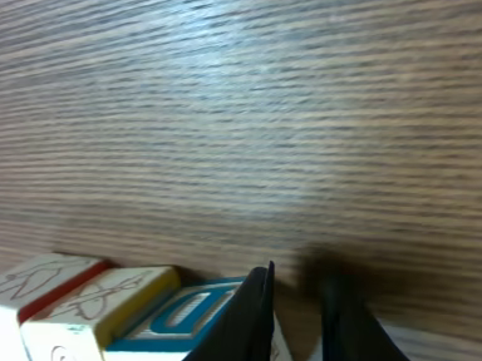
Shift needed to aim at the blue letter near <186, 317>, excluding any forward motion (inches)? left: 1.1 and down: 0.4
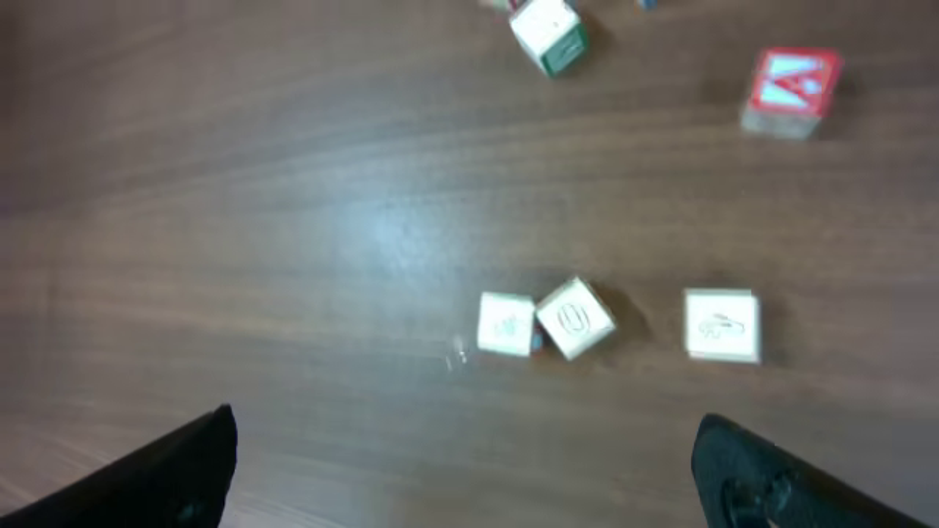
Shift needed to aim at the red cube near <793, 91>, excluding any forward motion (inches)? right: 5.9 and up: 2.1
